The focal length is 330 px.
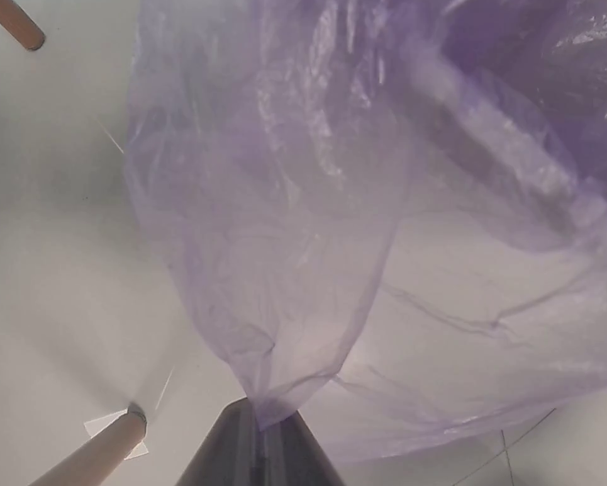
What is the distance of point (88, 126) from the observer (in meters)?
0.269

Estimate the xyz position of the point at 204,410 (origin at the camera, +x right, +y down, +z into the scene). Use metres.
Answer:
(-0.082, 0.147, 0.256)

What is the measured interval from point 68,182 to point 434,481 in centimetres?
47.0

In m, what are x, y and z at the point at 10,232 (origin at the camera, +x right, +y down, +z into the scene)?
(-0.292, -0.009, 0.245)

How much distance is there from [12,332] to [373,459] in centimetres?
37.1

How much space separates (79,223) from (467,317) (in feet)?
1.150

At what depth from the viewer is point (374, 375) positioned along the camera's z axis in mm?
240

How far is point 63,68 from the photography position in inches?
10.60

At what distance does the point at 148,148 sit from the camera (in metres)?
0.273

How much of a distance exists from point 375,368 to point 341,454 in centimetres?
9.5

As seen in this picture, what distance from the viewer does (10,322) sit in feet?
0.774

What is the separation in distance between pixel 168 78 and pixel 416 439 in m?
0.415

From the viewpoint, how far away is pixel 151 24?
0.933 ft

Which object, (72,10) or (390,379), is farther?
(72,10)

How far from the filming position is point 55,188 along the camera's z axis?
0.846 ft

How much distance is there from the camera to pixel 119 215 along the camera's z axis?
0.266 m

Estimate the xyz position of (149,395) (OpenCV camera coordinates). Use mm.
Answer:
(-133, 137, 251)

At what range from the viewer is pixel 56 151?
0.261m

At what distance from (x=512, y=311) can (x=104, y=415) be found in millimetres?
375

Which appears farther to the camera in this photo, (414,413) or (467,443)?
(467,443)
